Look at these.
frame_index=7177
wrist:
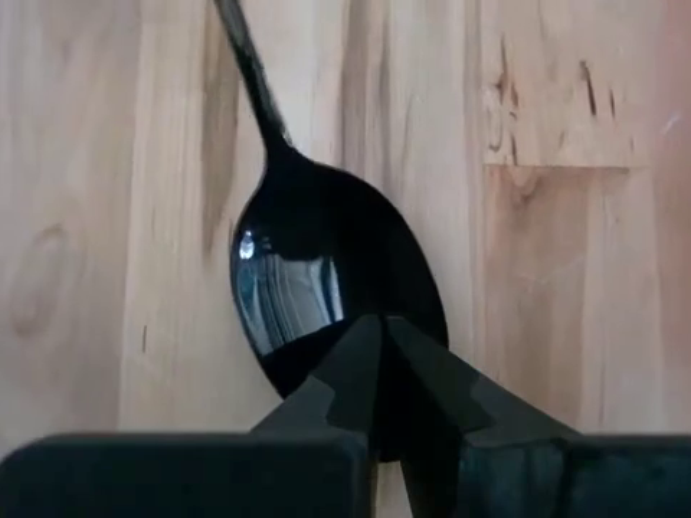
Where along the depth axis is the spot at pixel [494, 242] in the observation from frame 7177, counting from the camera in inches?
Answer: Seen from the camera, the spot at pixel [494, 242] in the observation from frame 7177 lies at a depth of 4.6 inches.
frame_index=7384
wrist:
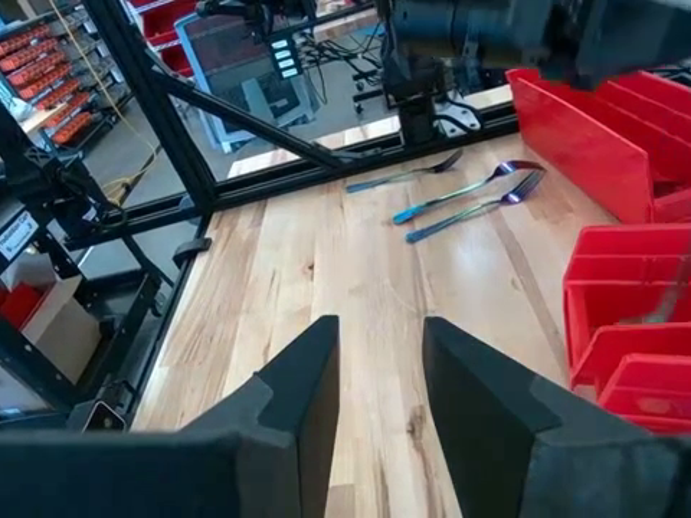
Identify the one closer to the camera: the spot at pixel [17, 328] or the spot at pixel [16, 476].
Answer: For the spot at pixel [17, 328] versus the spot at pixel [16, 476], closer to the camera is the spot at pixel [16, 476].
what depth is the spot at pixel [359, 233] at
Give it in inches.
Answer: The camera sees the spot at pixel [359, 233] at a depth of 23.9 inches.
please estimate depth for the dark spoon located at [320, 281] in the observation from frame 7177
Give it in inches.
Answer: The picture puts the dark spoon located at [320, 281] in the observation from frame 7177 at a depth of 4.3 inches.
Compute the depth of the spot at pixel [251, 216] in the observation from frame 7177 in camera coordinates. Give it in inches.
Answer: Relative to the camera, the spot at pixel [251, 216] in the observation from frame 7177 sits at a depth of 4.4 inches.
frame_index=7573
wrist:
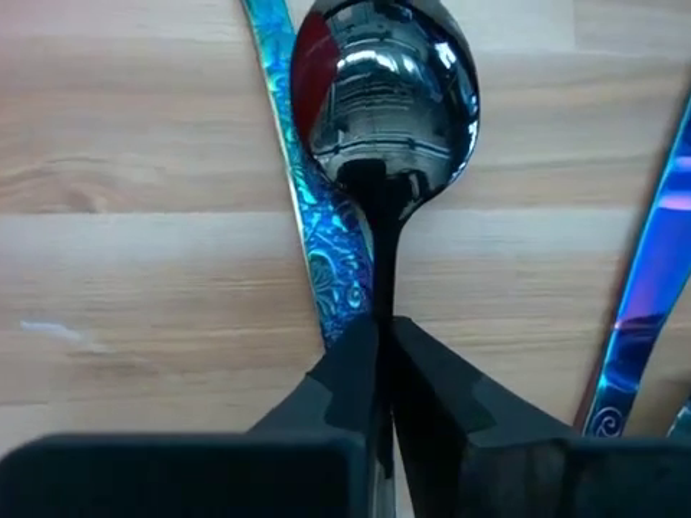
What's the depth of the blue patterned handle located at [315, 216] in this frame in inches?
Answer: Judging by eye, the blue patterned handle located at [315, 216] is 4.5 inches from the camera.
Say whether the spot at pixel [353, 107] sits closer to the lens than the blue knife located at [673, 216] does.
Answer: Yes
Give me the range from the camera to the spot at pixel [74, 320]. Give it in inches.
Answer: Along the camera's viewing axis, the spot at pixel [74, 320] is 4.3 inches out.
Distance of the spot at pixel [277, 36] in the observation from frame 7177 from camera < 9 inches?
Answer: Yes
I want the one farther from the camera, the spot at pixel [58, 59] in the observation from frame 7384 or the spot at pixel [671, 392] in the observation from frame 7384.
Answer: Of the two, the spot at pixel [58, 59] in the observation from frame 7384 and the spot at pixel [671, 392] in the observation from frame 7384, the farther is the spot at pixel [58, 59] in the observation from frame 7384.
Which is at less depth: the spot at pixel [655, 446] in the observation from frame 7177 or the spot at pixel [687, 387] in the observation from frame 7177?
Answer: In the depth comparison of the spot at pixel [655, 446] in the observation from frame 7177 and the spot at pixel [687, 387] in the observation from frame 7177, the closer one is the spot at pixel [655, 446] in the observation from frame 7177.
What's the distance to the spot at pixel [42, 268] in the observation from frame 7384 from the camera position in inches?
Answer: The spot at pixel [42, 268] in the observation from frame 7384 is at a depth of 69.0 inches.
